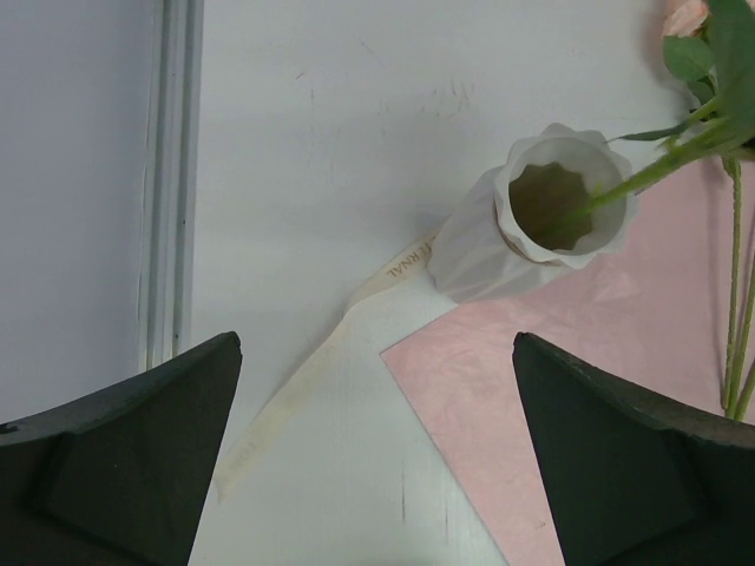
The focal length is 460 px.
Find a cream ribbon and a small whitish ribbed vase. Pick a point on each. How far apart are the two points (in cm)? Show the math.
Cream ribbon: pixel (409, 262), depth ≈ 45.5 cm
Small whitish ribbed vase: pixel (484, 260), depth ≈ 27.0 cm
Offset across the image ≈ 3.3 cm
Depth offset = 45.5 − 27.0 = 18.5 cm
Straight-line distance = √(offset across the image² + depth offset²) = √(3.3² + 18.5²) = 18.8 cm
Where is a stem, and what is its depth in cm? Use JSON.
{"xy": [733, 165], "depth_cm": 45.9}
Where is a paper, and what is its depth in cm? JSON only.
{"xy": [643, 313], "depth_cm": 45.0}
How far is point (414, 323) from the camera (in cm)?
45.0
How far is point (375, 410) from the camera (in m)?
0.44
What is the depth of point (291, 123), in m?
0.47
